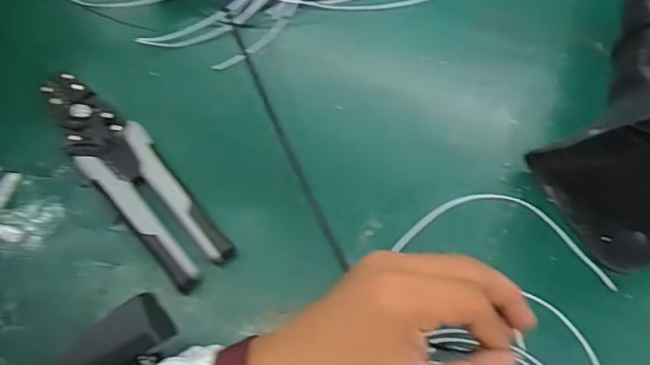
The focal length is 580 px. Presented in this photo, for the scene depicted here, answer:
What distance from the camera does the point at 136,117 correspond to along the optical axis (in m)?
0.430

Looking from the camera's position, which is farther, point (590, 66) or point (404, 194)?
point (590, 66)

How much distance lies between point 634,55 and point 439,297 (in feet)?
0.737

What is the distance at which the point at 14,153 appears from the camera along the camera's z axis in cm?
42.4

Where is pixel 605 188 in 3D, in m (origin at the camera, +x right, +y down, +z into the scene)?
(0.201, 0.004, 0.413)

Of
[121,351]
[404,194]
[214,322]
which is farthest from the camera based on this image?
[404,194]

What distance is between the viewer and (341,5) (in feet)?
1.572

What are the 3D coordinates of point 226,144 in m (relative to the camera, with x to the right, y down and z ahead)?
(-0.074, -0.028, 0.433)

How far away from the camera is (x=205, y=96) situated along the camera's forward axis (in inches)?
17.46

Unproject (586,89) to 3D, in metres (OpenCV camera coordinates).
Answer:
(0.213, -0.076, 0.472)

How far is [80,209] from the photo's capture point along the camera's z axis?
0.413 m

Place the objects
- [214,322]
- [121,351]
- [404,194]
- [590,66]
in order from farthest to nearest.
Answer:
[590,66]
[404,194]
[214,322]
[121,351]

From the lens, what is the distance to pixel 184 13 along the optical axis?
535 millimetres

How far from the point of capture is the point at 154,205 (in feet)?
1.315

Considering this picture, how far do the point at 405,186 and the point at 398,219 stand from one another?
2.6 centimetres

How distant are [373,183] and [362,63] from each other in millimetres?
101

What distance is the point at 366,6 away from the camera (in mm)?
482

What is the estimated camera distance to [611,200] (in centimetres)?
41.0

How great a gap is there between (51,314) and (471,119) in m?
0.334

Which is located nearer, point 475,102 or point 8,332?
point 8,332

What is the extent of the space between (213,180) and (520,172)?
22.8 cm

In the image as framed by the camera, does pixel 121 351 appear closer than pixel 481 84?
Yes

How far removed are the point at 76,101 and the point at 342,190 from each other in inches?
8.26
